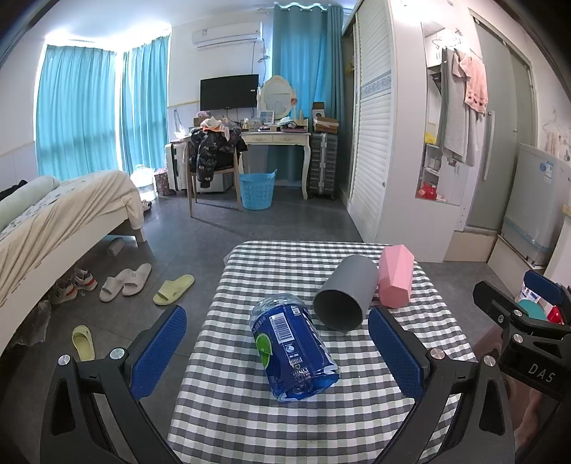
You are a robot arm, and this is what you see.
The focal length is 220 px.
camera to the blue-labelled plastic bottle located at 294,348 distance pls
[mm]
It's about 182 mm away.
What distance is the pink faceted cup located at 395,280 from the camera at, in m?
I'd say 0.284 m.
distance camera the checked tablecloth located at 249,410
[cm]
Approximately 17.7 cm.
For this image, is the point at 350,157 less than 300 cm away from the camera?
yes
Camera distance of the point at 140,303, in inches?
Approximately 36.7 in.
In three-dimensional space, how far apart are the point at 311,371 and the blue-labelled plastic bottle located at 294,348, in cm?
That's roughly 2.8 cm.
